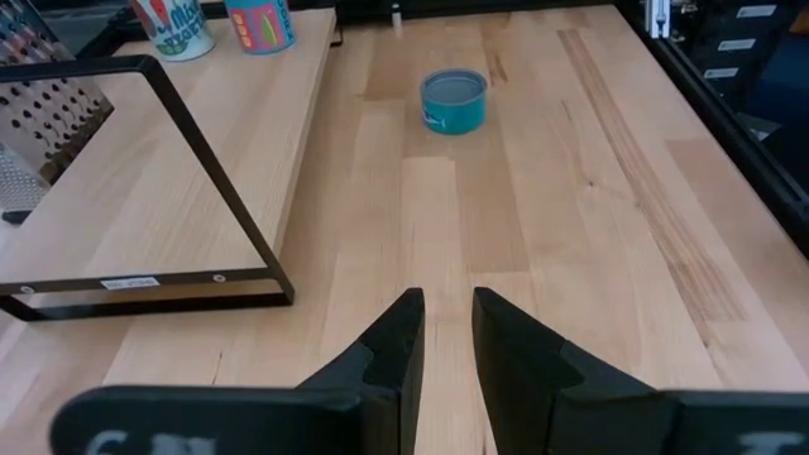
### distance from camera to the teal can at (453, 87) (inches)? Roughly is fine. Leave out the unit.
16

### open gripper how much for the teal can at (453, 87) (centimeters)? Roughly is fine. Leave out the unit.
6

